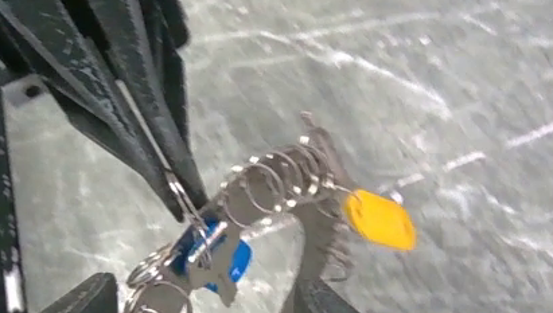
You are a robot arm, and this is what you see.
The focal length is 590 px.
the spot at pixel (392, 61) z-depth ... 43 cm
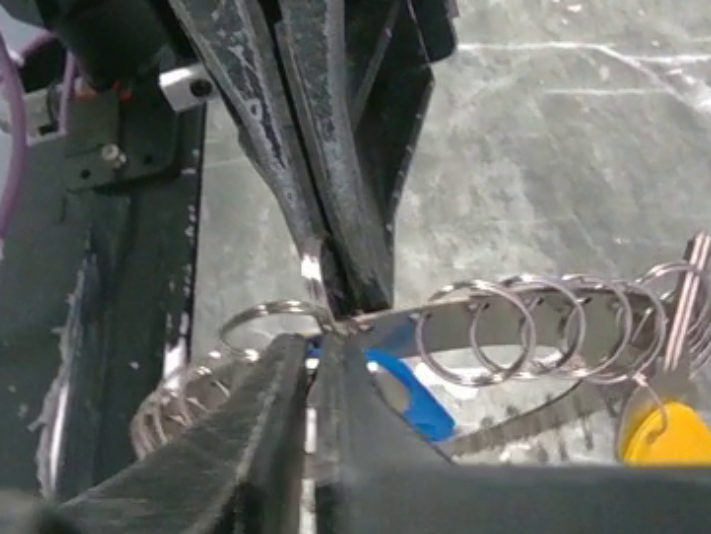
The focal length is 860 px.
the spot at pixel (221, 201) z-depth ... 46 cm
